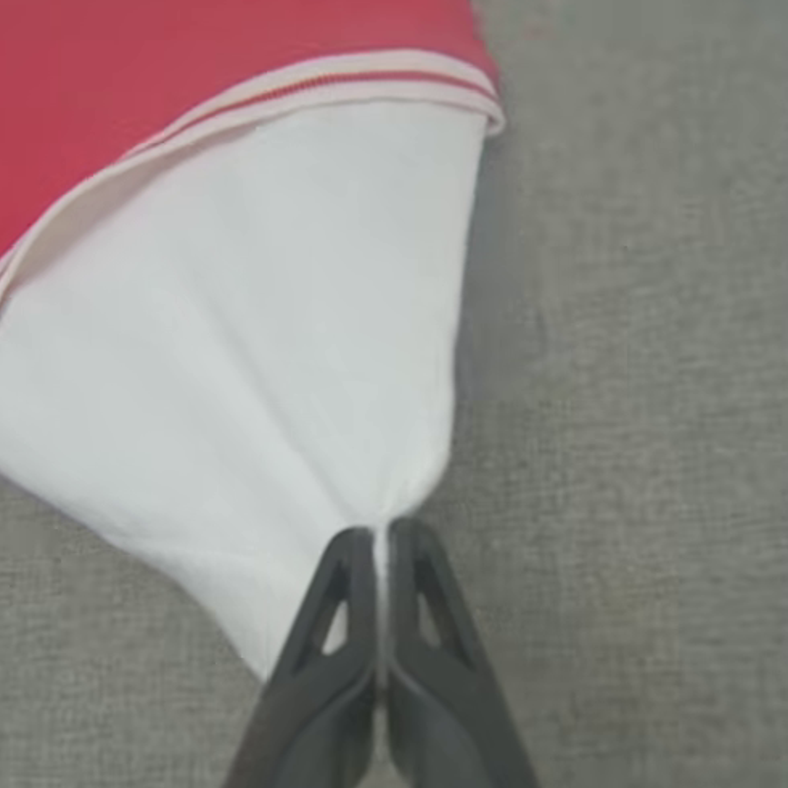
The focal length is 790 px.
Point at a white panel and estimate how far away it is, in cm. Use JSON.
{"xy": [240, 367], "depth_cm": 14.3}
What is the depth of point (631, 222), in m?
0.152
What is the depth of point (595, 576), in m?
0.131
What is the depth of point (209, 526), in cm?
13.8
